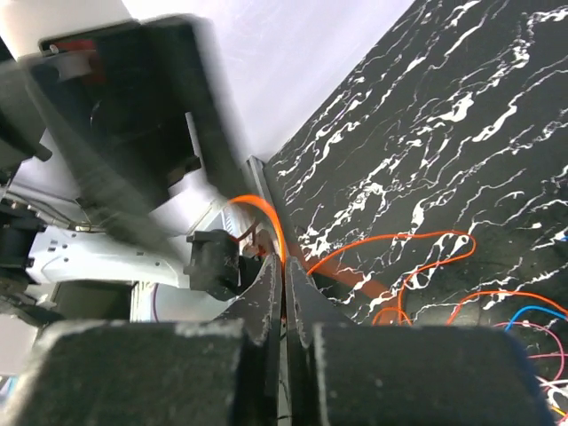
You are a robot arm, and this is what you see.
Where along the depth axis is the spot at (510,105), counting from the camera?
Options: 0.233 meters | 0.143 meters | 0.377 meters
0.377 meters
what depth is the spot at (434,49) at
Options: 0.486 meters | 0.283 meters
0.486 meters
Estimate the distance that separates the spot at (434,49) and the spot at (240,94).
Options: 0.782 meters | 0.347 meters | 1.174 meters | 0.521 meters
0.347 meters
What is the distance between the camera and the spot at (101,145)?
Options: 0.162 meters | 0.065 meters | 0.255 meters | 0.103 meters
0.162 meters
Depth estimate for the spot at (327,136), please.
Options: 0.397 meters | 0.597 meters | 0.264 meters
0.597 meters
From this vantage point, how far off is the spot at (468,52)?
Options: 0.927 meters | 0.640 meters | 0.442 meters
0.442 meters
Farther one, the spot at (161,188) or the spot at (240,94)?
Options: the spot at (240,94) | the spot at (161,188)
the spot at (240,94)
